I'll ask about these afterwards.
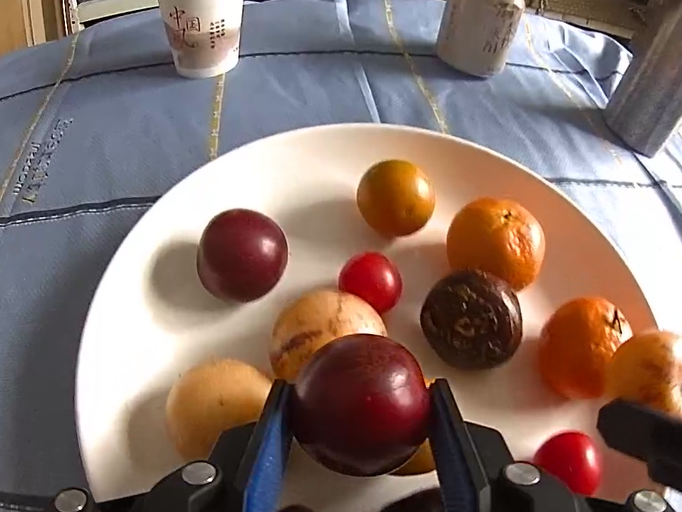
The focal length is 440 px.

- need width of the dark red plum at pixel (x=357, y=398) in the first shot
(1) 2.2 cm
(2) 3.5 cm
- (2)
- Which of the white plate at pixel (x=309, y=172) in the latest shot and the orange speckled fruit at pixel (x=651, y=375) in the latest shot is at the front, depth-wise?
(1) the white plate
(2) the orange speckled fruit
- (2)
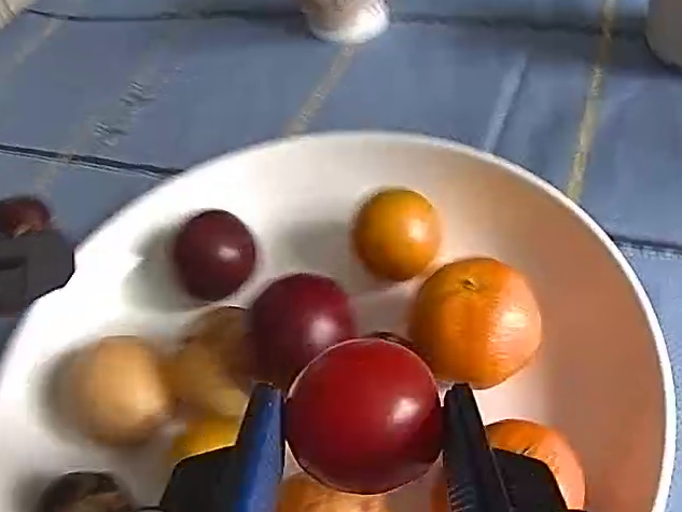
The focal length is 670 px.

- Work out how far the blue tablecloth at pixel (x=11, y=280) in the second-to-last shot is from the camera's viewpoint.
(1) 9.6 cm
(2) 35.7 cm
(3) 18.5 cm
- (3)
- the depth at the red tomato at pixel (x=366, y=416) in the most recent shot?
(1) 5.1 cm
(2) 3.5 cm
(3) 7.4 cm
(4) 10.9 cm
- (4)
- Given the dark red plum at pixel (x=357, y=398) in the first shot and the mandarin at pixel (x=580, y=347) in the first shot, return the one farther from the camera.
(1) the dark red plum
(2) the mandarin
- (2)
